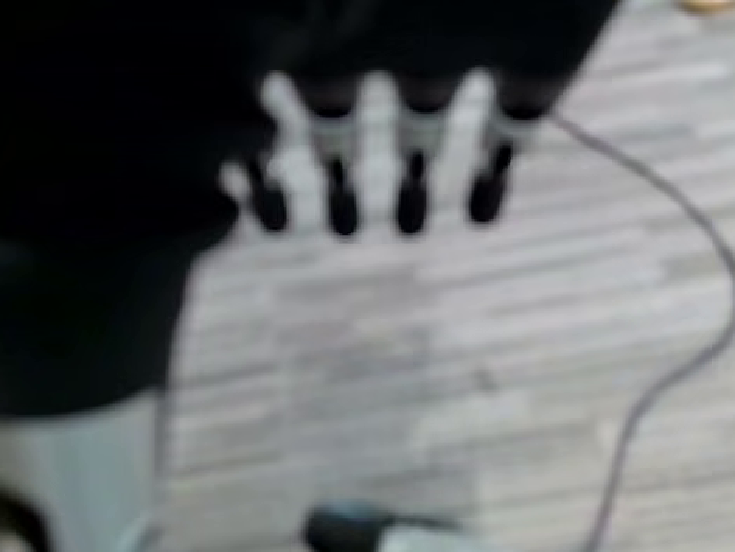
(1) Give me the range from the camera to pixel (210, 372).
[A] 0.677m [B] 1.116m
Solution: A
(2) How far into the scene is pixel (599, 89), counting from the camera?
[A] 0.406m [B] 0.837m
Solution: B
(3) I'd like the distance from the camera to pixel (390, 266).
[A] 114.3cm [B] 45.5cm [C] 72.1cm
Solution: C
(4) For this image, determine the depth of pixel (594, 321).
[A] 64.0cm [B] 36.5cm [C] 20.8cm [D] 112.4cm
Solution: A
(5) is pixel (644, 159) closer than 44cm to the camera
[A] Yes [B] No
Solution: B
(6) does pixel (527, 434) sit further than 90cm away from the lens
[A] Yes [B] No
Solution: B
